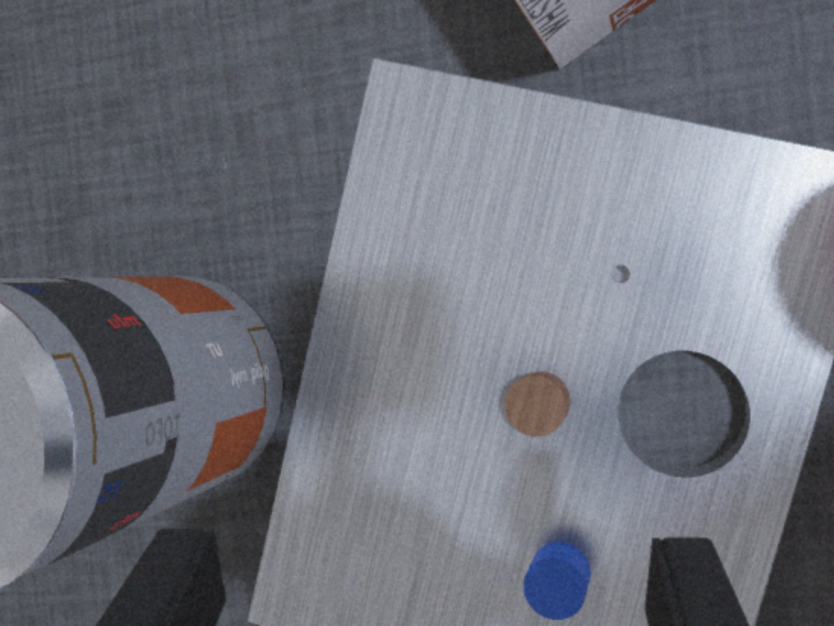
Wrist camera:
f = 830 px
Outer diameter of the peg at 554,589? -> 0.7 inches
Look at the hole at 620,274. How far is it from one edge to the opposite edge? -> 0.2 inches
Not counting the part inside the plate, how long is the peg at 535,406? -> 0.4 inches
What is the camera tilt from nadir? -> 17 degrees
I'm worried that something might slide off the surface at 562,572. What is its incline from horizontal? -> 1 degree
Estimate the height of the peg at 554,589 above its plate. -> 0.6 inches
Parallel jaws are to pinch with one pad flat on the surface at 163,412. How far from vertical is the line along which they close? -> 90 degrees
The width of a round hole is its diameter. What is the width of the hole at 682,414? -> 1.5 inches
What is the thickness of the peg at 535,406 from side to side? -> 0.7 inches
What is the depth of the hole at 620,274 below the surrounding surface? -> 0.3 inches
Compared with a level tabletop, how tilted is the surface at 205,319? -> 90 degrees
